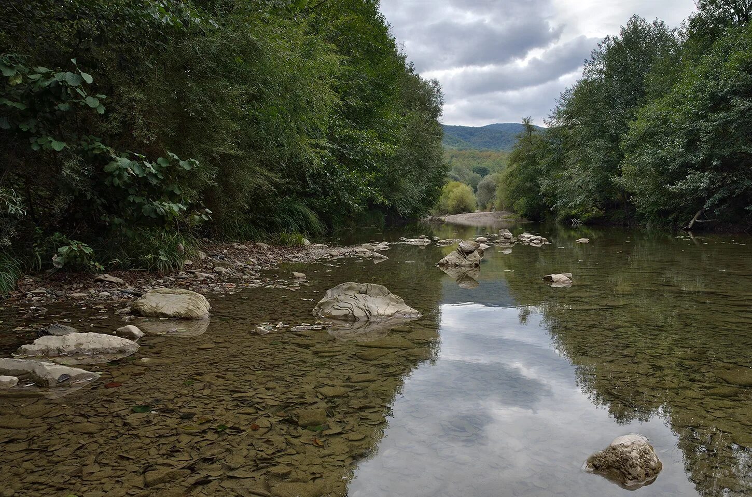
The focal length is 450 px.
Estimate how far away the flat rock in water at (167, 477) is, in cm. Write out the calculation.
Endpoints: (144, 481), (190, 470)
True size ~ 23.3 cm
Apparent size = sqrt((190 - 144)**2 + (481 - 470)**2) = 47 px
Distance = focal length * true size / apparent size = 450 * 23.3 / 47 = 223.1 cm
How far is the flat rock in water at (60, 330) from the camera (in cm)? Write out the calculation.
Endpoints: (44, 329), (76, 329)
True size ~ 30.3 cm
Apparent size = 76 - 44 = 32 px
Distance = focal length * true size / apparent size = 450 * 30.3 / 32 = 426.1 cm
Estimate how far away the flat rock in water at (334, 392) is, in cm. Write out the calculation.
Endpoints: (317, 391), (347, 391)
True size ~ 22.4 cm
Apparent size = 347 - 317 = 30 px
Distance = focal length * true size / apparent size = 450 * 22.4 / 30 = 336.0 cm
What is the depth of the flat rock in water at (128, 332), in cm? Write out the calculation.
Endpoints: (117, 328), (144, 335)
True size ~ 27.1 cm
Apparent size = sqrt((144 - 117)**2 + (335 - 328)**2) = 28 px
Distance = focal length * true size / apparent size = 450 * 27.1 / 28 = 435.5 cm
